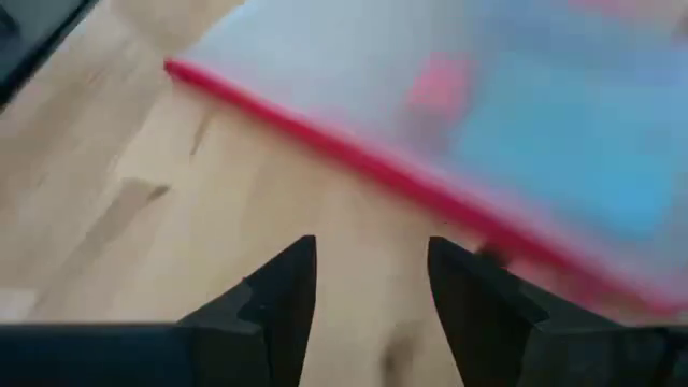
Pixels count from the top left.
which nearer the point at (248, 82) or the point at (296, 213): The point at (296, 213).
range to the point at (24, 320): 17 centimeters.
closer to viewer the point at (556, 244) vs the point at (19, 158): The point at (556, 244).
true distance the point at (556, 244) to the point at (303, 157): 15 centimeters.
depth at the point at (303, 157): 22 centimeters.
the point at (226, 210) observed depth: 20 centimeters.
